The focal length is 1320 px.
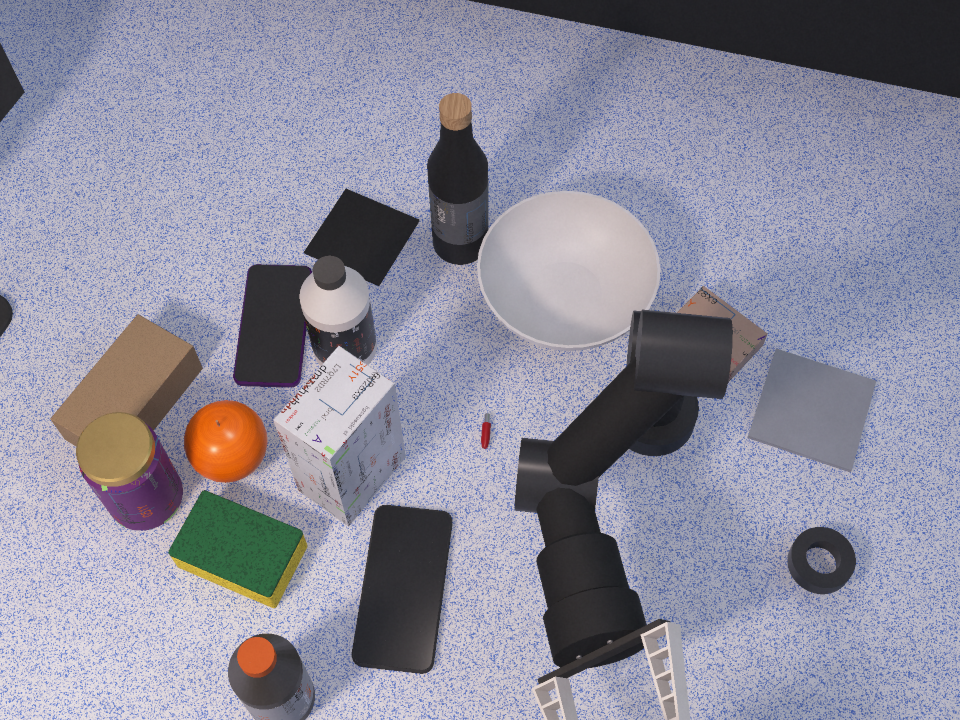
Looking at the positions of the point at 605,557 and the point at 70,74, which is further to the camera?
the point at 70,74

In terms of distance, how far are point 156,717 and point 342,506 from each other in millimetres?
251

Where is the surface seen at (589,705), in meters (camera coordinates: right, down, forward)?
(0.099, 0.312, 1.192)

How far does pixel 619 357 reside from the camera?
135.3 centimetres

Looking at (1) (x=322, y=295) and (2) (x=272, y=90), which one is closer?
(1) (x=322, y=295)

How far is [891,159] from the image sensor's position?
1.463 meters

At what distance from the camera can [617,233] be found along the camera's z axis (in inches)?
54.57

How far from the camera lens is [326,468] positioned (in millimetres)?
1153

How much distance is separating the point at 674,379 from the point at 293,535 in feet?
1.325

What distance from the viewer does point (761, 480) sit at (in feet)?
4.231

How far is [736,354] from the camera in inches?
52.05

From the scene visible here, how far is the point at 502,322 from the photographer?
4.306 feet

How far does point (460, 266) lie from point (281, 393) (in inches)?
9.21

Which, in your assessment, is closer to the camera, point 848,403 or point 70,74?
point 848,403

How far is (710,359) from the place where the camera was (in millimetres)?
1028

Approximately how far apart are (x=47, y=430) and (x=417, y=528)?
38.8cm

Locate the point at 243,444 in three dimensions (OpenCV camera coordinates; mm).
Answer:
(-222, 79, 1242)
